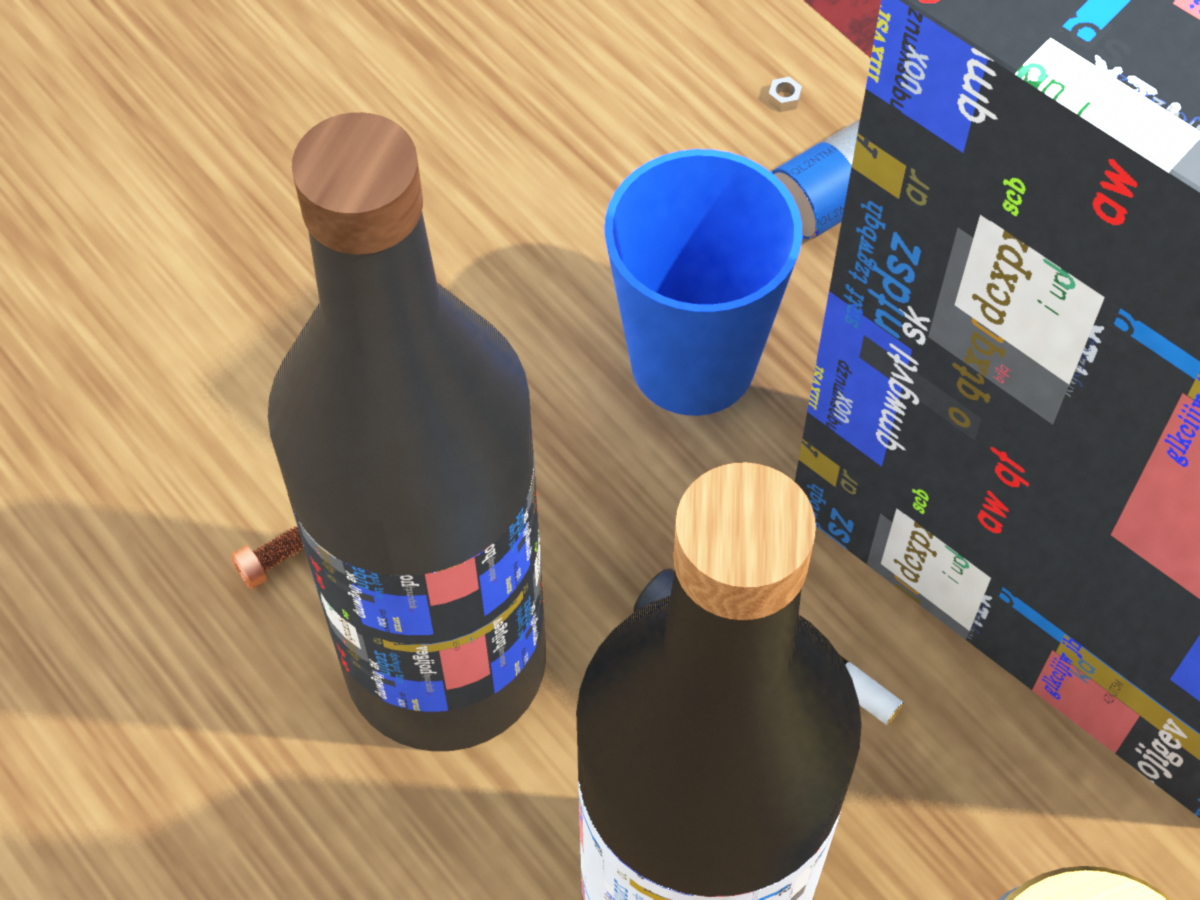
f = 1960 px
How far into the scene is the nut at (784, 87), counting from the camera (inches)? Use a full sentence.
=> The depth of the nut at (784, 87) is 33.8 inches.
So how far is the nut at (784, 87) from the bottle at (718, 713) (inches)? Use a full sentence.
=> distance from the nut at (784, 87) to the bottle at (718, 713) is roughly 17.6 inches
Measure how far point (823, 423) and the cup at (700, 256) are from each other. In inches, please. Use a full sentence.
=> The direct distance between point (823, 423) and the cup at (700, 256) works out to 4.4 inches.
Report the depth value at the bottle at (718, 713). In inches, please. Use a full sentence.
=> The range from the camera to the bottle at (718, 713) is 18.6 inches.
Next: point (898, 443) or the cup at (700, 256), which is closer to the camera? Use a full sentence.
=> Looking at point (898, 443) and the cup at (700, 256), what sits nearer the lens is point (898, 443).
